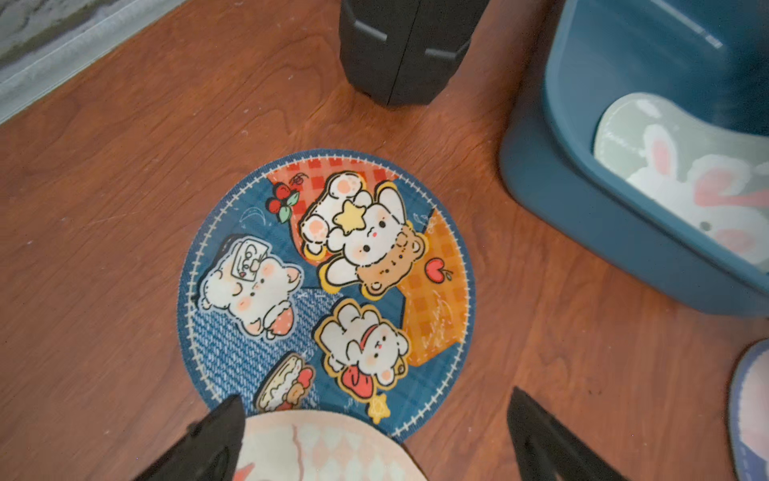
tool tip to the blue cartoon coaster at (327, 306) along axis ... 71 mm
the blue cartoon coaster at (327, 306) lateral side ... Left
